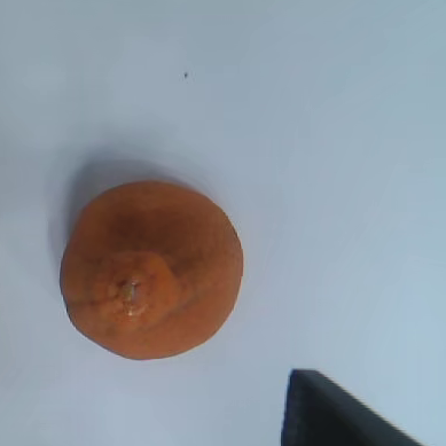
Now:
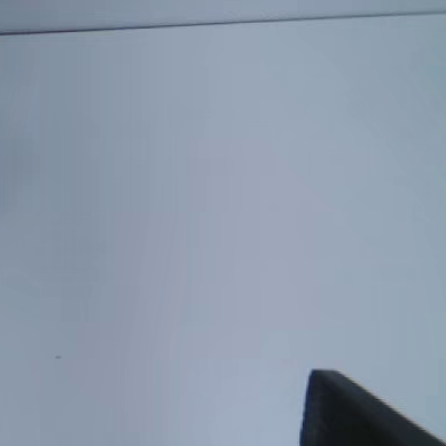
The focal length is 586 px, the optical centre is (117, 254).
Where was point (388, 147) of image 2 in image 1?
out of view
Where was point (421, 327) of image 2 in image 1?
out of view
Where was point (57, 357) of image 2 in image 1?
[198, 72]
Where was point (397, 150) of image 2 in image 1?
out of view
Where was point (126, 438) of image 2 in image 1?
[274, 172]
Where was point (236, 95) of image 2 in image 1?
out of view
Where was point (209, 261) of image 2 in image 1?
out of view
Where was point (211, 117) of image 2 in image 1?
out of view
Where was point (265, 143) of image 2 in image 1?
out of view
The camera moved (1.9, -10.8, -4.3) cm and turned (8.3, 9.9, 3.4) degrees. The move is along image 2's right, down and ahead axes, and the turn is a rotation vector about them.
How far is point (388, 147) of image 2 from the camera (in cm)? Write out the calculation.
Match in image 1: out of view, so can't triangulate
Depth by eye ≈ 36.5 cm
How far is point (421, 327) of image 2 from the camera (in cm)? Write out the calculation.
Match in image 1: out of view, so can't triangulate
Depth by eye ≈ 35.7 cm
